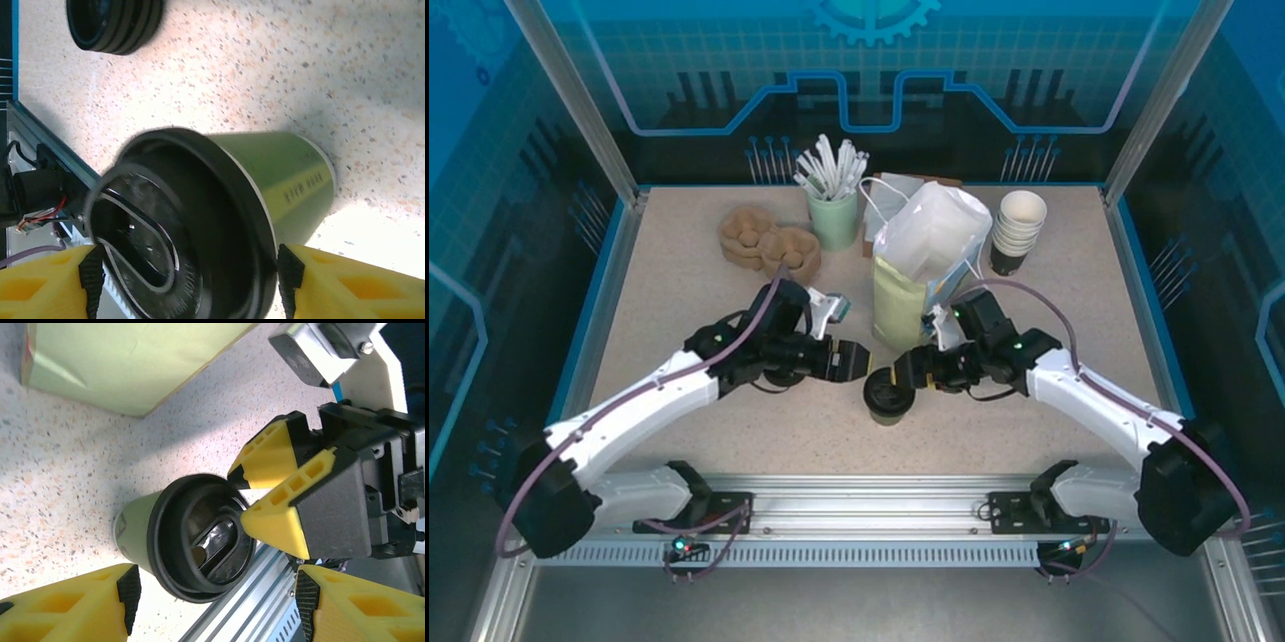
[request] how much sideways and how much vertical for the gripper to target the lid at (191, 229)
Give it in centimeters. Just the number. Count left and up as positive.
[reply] (-0.1, 1.0)
